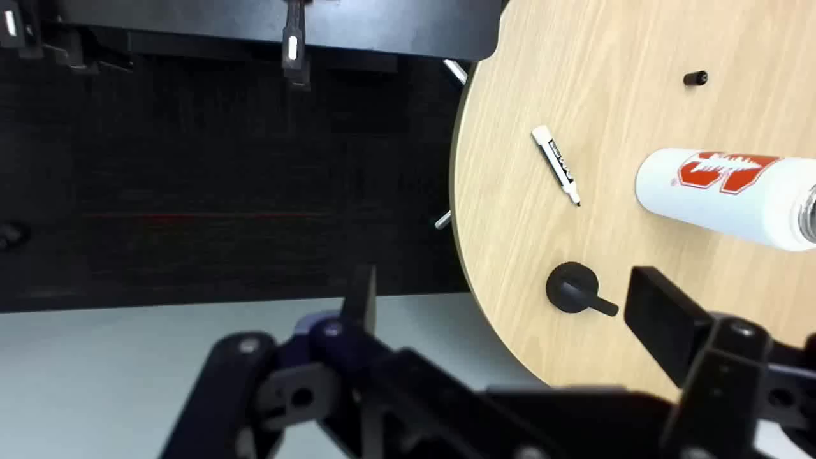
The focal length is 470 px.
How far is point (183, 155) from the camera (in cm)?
118.6
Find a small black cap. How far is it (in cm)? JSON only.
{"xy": [695, 78], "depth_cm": 59.9}
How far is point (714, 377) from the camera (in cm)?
9.0
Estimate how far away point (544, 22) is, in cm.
56.0
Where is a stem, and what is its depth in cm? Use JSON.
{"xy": [573, 287], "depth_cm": 59.6}
